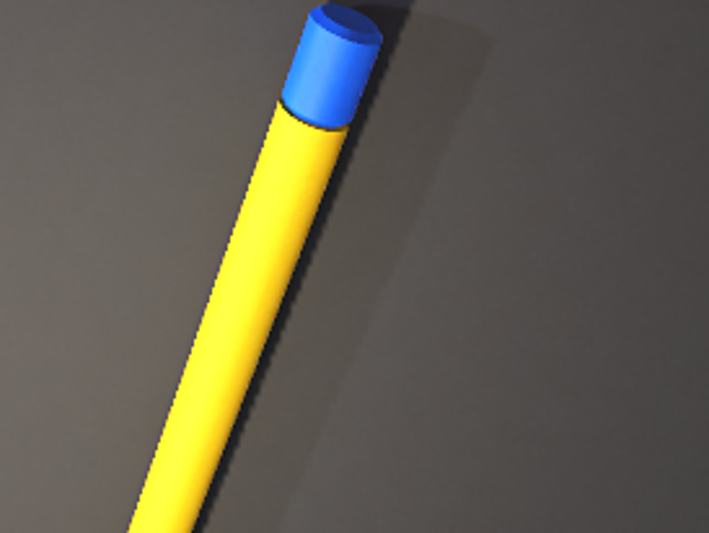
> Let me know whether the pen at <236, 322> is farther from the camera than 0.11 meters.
Yes
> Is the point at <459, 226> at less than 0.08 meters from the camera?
No
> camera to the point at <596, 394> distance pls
Roughly 0.158 meters.
